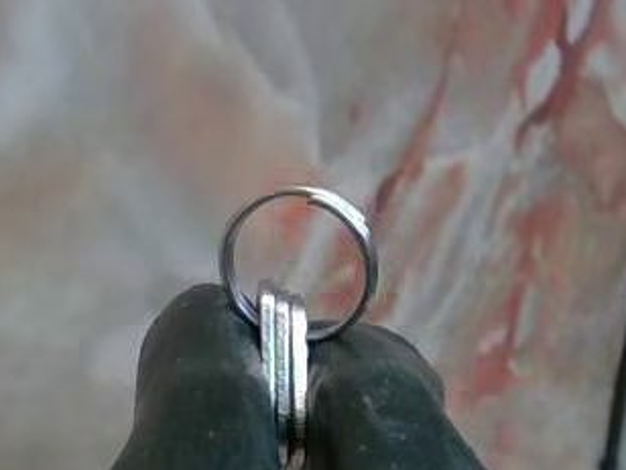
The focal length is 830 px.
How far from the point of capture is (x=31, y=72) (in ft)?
0.460

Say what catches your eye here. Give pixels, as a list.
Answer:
- thin silver key ring (299, 263)

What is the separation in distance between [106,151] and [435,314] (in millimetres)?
170

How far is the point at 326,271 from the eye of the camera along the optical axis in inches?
9.18

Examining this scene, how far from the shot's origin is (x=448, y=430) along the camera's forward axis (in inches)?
2.80

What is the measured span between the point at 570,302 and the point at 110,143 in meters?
0.311

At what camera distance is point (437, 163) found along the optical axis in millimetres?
270

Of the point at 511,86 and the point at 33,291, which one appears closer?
the point at 33,291

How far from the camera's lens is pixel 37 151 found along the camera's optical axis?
0.145m

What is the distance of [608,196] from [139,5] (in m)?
0.320

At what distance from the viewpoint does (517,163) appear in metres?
0.321

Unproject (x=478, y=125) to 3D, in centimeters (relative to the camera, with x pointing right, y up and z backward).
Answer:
(5.5, 3.7, -28.6)

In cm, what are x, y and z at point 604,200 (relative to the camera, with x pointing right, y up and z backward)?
(14.1, 1.6, -41.7)

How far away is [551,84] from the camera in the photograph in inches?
12.88

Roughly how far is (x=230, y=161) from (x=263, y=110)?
1.5 centimetres

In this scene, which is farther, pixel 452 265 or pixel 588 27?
pixel 588 27

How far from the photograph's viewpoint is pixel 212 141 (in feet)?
0.598

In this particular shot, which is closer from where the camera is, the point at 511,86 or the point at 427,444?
the point at 427,444
